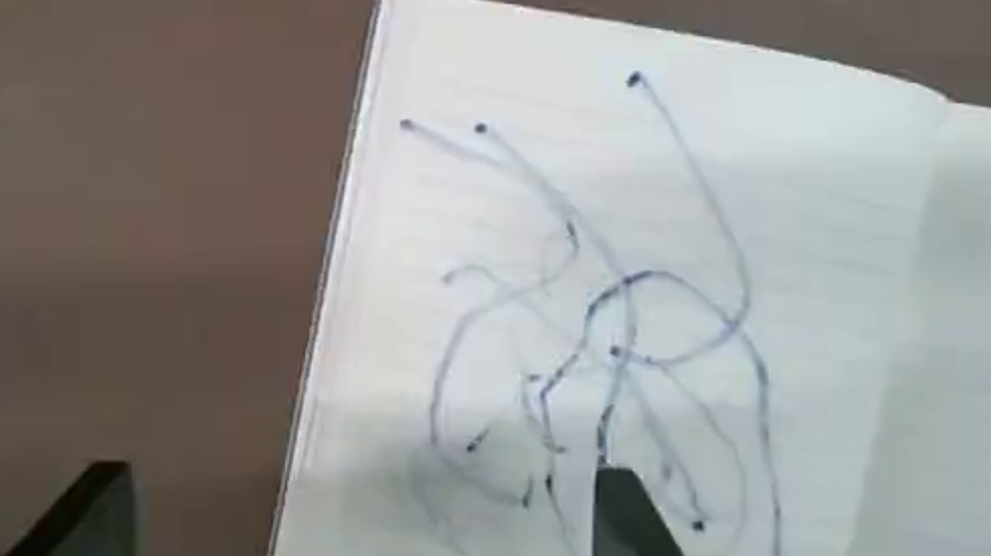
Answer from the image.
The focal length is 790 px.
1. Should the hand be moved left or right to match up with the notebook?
right
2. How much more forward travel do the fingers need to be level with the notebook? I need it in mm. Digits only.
45
